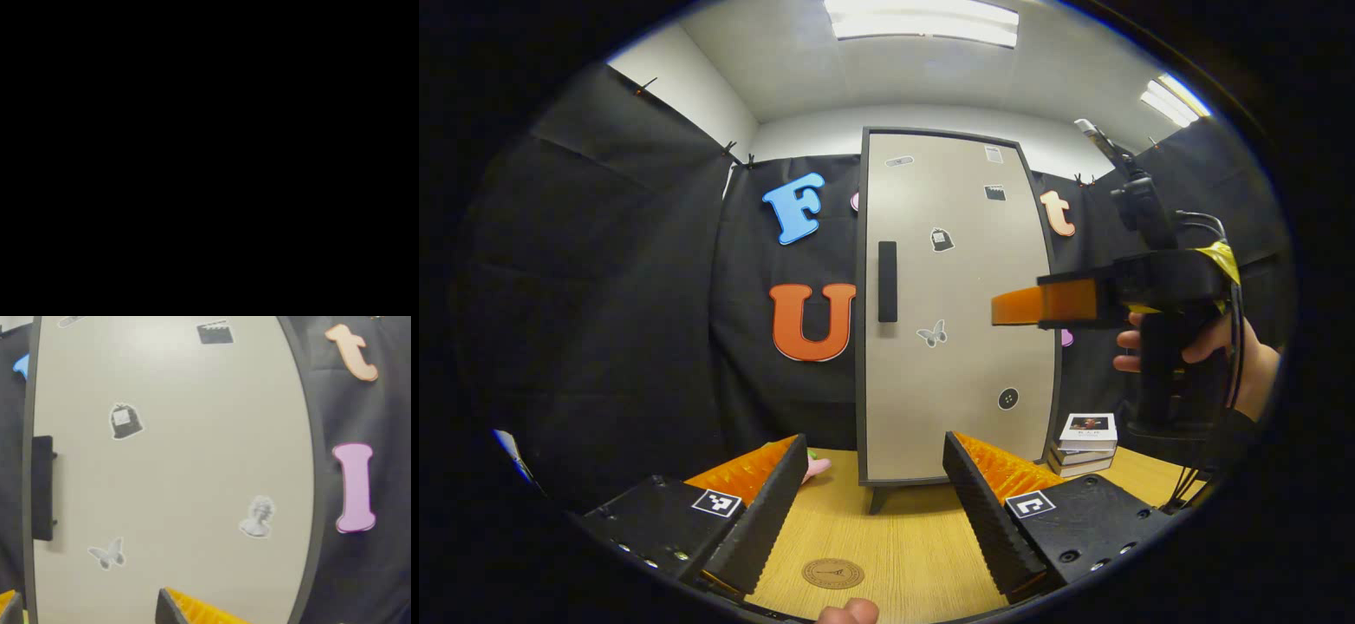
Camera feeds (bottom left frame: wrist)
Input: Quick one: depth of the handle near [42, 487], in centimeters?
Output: 33.0
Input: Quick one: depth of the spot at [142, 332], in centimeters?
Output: 36.3
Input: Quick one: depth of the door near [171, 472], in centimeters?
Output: 34.4
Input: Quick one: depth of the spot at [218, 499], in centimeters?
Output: 34.0
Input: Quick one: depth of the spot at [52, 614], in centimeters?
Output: 33.2
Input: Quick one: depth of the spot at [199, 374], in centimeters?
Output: 35.5
